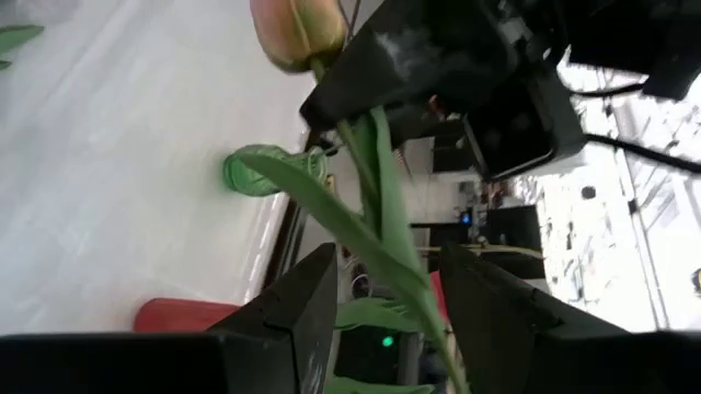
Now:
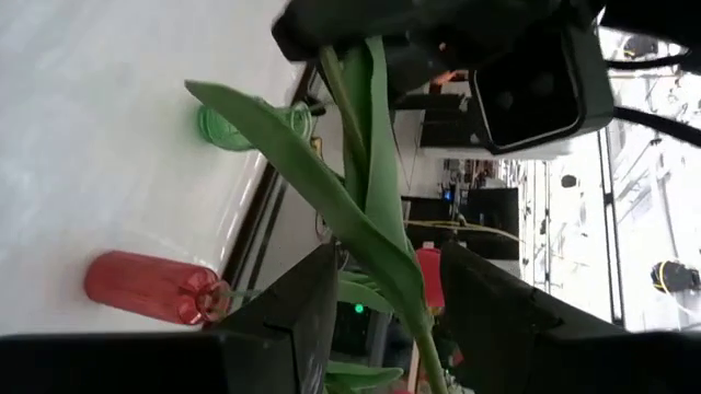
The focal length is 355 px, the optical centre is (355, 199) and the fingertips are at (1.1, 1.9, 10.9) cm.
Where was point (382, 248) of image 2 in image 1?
[400, 272]
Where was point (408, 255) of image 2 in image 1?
[421, 276]
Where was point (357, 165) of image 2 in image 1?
[373, 208]
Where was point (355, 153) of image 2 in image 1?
[370, 199]
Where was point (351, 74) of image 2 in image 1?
[359, 134]
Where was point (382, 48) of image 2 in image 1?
[384, 113]
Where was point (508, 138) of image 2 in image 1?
[502, 167]
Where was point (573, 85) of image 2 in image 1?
[543, 122]
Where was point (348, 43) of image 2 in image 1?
[357, 114]
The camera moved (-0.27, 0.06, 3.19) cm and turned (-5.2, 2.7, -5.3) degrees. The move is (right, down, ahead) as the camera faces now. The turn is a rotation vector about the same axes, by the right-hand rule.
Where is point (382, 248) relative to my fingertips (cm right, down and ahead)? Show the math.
Match in image 1: (400, 272)
Lens distortion: small
Corrected for the turn = (400, 272) rotated by (5.2, -2.7, 5.3) degrees = (377, 242)
Parallax in y = 242 − 248 = -6 px, too small to triangulate
Depth by eye ≈ 10.8 cm
Right of the camera = (x − centre x) × depth ÷ focal length = (382 − 355) × 10.8 ÷ 355 = 0.8 cm
Down from the camera = (y − centre y) × depth ÷ focal length = (248 − 199) × 10.8 ÷ 355 = 1.5 cm
Offset = (right, down, depth) − fingertips = (0.8, 1.5, 10.8) − (1.1, 1.9, 10.9) = (-0.3, -0.4, -0.1) cm
Between the fingers? yes
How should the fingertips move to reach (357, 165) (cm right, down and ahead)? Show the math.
Match in image 1: (373, 208)
Lens distortion: small, but the parallax is too slight for a reliable depth
Depth by eye ≈ 11.0 cm
Right of the camera = (x − centre x) × depth ÷ focal length = (357 − 355) × 11.0 ÷ 355 = 0.1 cm
Down from the camera = (y − centre y) × depth ÷ focal length = (165 − 199) × 11.0 ÷ 355 = -1.1 cm
Offset = (right, down, depth) − fingertips = (0.1, -1.1, 11.0) − (1.1, 1.9, 10.9) = (-1.0, -3.0, 0.1) cm
Between the fingers? no
